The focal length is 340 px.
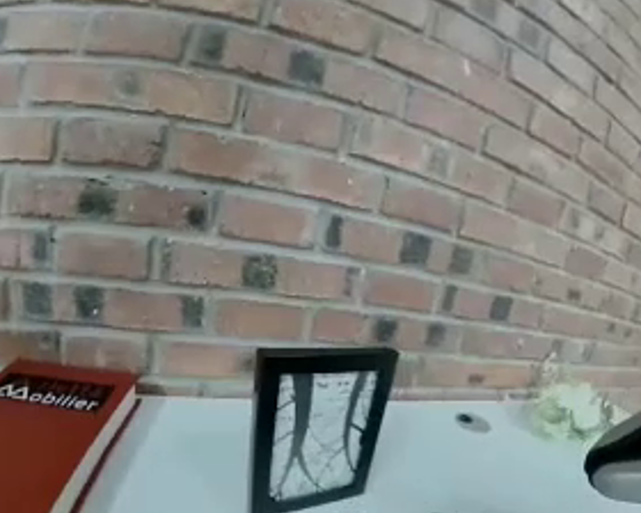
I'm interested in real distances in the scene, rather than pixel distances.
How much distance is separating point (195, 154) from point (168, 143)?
32 mm

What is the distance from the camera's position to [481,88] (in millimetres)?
436

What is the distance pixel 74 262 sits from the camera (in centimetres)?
37.1

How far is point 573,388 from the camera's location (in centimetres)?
40.7

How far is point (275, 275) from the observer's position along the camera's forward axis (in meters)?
0.423

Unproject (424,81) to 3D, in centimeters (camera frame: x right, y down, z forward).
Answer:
(12.2, -22.7, 42.0)

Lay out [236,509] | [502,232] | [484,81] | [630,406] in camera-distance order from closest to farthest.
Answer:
[236,509] < [484,81] < [502,232] < [630,406]

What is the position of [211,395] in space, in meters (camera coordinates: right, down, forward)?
(-0.147, 0.174, 0.427)

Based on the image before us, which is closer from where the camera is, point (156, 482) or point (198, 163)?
point (156, 482)

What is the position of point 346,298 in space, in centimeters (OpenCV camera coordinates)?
(3.3, 5.4, 44.7)

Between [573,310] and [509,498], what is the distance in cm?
41.7

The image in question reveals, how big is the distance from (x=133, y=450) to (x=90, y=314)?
167 mm

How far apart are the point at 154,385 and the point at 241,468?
17.4cm

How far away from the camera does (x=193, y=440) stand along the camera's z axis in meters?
0.334

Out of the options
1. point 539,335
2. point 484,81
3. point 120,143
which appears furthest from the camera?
point 539,335

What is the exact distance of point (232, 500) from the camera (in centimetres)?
26.0

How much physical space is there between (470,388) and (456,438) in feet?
0.462

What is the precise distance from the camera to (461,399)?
1.694ft

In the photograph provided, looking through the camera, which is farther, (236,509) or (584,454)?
(584,454)

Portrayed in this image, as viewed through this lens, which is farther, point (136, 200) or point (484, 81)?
point (484, 81)

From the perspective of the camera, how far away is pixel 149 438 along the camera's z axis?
1.068ft

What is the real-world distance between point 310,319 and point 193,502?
0.251 meters

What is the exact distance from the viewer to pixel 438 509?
10.52 inches
